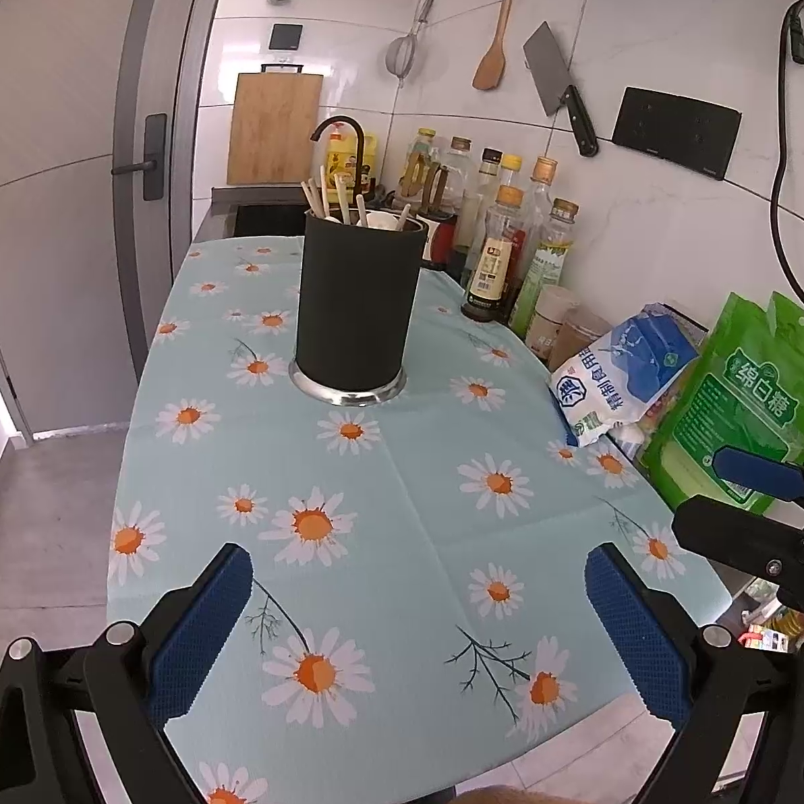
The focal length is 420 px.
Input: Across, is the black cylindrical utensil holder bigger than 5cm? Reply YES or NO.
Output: YES
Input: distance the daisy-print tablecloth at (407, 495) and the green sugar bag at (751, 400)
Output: 32.0cm
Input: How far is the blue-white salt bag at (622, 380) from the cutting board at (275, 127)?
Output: 117.1cm
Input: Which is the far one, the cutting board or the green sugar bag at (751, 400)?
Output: the cutting board
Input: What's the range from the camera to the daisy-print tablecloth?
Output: 31.7cm
